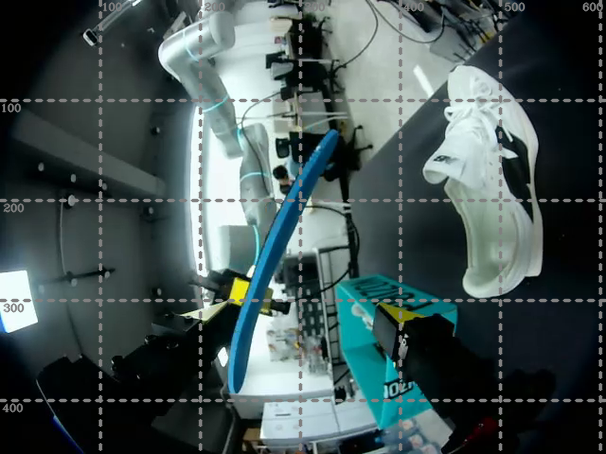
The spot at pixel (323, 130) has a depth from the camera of 3.15 meters.
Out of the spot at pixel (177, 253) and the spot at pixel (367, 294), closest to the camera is the spot at pixel (367, 294).
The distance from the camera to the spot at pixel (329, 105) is 3.16 meters.
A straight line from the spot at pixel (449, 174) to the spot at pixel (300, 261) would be 2.67 meters long.
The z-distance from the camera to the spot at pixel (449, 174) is 0.13 meters.
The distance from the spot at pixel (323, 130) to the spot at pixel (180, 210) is 2.75 meters.
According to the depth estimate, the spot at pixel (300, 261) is 2.76 meters from the camera.
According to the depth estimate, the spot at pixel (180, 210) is 2.80 meters from the camera.
